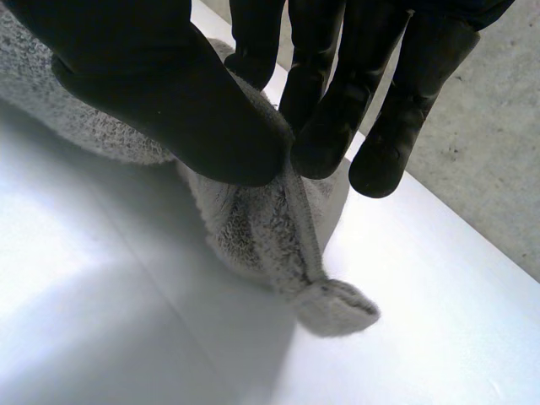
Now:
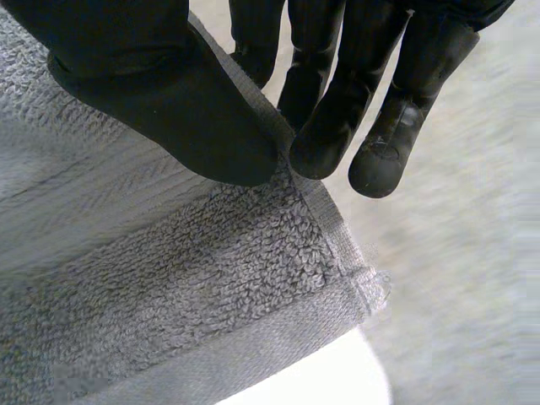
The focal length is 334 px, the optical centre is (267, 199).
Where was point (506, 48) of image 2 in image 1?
out of view
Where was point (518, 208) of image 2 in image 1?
out of view
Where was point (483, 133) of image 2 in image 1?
out of view
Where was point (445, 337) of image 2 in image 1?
out of view
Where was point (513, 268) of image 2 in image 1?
out of view
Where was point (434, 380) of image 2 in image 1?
out of view
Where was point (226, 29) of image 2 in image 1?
hidden
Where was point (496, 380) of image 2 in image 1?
out of view
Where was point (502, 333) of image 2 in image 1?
out of view
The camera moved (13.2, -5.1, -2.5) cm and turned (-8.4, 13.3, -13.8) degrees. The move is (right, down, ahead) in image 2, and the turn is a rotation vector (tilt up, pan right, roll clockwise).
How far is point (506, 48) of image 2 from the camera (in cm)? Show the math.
In image 1: out of view, so can't triangulate
Depth by eye ≈ 46.3 cm
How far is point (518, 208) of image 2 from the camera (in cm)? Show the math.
In image 1: out of view, so can't triangulate
Depth by eye ≈ 48.8 cm
